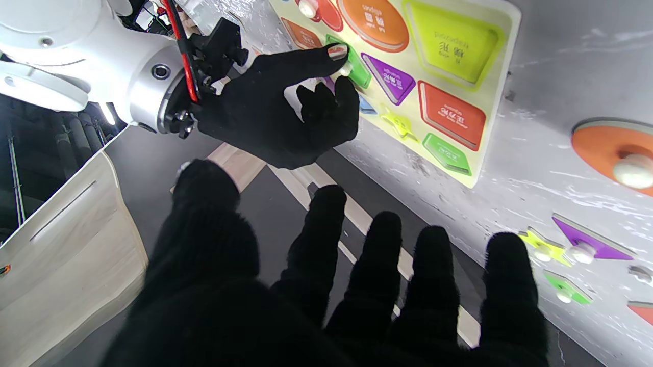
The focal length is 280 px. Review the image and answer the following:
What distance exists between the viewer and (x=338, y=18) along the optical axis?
0.191 meters

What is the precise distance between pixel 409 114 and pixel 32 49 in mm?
269

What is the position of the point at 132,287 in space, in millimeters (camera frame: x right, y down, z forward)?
(-519, 286, 731)

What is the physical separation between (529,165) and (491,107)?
4.6 centimetres

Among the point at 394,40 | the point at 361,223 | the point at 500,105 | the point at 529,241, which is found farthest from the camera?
the point at 361,223

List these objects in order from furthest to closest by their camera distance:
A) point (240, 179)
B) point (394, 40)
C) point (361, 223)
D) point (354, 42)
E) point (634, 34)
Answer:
1. point (240, 179)
2. point (361, 223)
3. point (354, 42)
4. point (394, 40)
5. point (634, 34)

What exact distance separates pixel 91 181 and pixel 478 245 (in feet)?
3.841

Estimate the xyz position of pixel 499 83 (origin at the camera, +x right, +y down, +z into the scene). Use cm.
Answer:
(8.3, -4.7, 13.5)

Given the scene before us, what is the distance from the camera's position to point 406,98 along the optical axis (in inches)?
8.15

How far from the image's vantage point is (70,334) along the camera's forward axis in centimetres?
72.1

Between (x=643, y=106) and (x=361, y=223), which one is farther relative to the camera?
(x=361, y=223)

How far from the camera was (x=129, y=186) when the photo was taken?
3.033ft

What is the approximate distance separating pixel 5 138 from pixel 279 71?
10.947 ft

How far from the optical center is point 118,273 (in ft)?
2.444

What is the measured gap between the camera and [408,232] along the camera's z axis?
56.7 cm

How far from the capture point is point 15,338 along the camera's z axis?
781 mm

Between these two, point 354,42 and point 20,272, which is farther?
point 20,272

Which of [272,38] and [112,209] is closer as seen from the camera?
[272,38]

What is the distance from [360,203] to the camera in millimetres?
636

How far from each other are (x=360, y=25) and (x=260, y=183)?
2.057 ft

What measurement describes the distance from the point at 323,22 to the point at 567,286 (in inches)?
12.32

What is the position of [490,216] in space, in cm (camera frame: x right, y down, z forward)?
(15.1, 3.4, 25.9)

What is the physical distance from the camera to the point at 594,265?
19.4 cm
